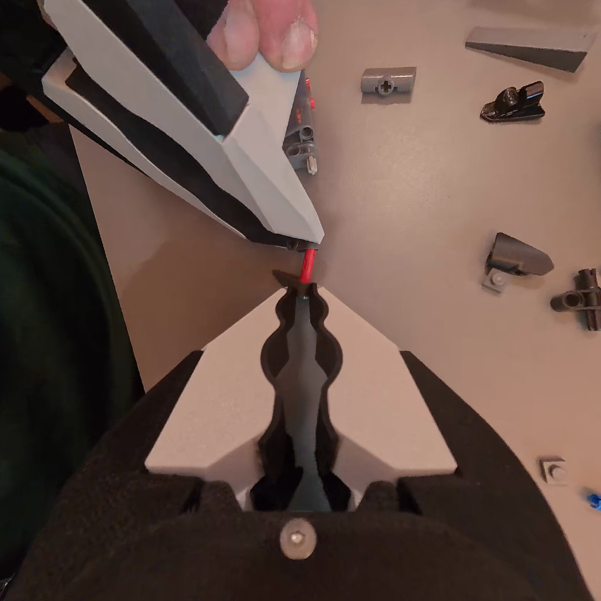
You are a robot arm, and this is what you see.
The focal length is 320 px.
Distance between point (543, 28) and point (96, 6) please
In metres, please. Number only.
0.180
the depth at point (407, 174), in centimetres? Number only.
15.4
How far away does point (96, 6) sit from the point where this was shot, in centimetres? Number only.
6.6
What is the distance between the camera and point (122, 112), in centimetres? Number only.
10.6
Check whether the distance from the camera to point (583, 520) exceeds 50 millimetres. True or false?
True.
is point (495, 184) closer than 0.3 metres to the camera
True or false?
True.
